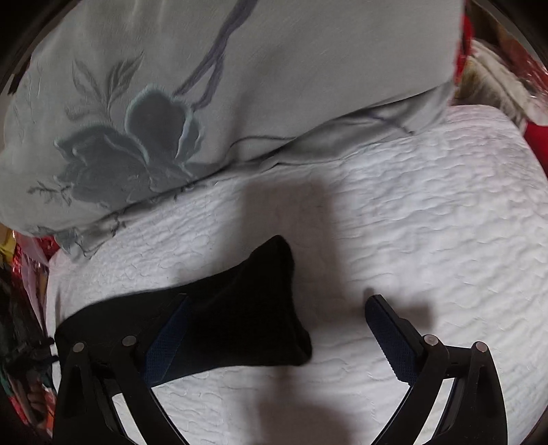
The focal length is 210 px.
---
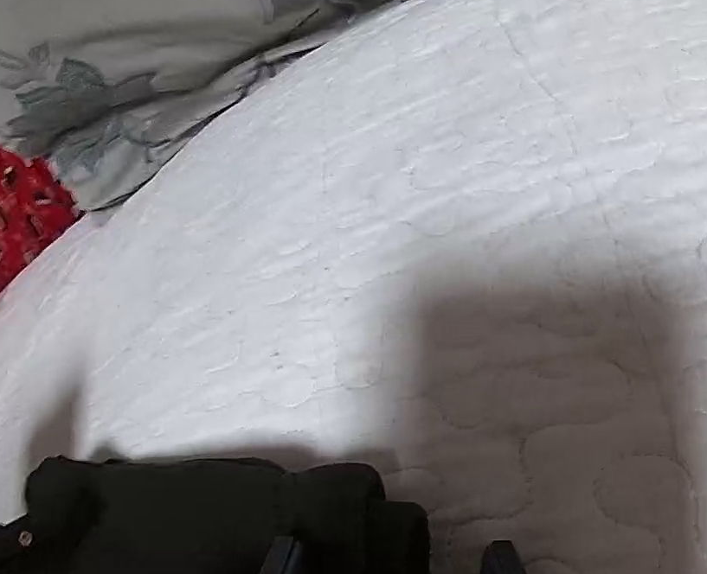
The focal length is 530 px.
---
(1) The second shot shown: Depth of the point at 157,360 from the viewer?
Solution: about 23.2 cm
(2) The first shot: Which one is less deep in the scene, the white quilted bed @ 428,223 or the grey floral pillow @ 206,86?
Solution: the grey floral pillow
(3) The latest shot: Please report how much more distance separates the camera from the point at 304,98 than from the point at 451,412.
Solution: about 14.7 cm
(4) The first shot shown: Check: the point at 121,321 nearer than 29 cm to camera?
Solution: yes
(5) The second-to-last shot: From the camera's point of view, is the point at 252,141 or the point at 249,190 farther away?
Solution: the point at 249,190
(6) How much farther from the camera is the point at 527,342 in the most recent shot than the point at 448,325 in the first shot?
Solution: 4.8 cm
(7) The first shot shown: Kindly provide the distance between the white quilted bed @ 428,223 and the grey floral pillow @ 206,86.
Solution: about 14.7 cm
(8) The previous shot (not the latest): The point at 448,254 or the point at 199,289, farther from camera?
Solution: the point at 199,289
